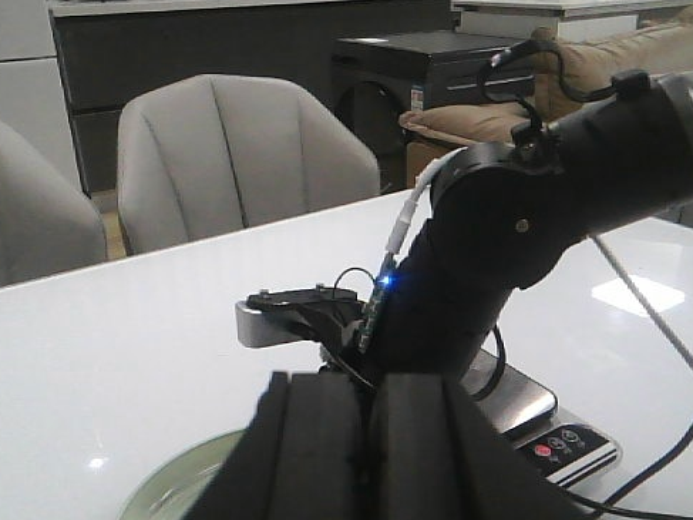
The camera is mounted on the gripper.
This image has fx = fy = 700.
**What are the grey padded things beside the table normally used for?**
Sitting on

**For this image, determine the depth of the plate at pixel [165, 499].**
0.481 metres

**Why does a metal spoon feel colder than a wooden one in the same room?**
Metal conducts heat away from your hand faster than wood does.

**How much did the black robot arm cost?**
The photo doesn't show a price, so I can't tell what the arm cost.

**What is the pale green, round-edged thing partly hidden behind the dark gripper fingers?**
A plate

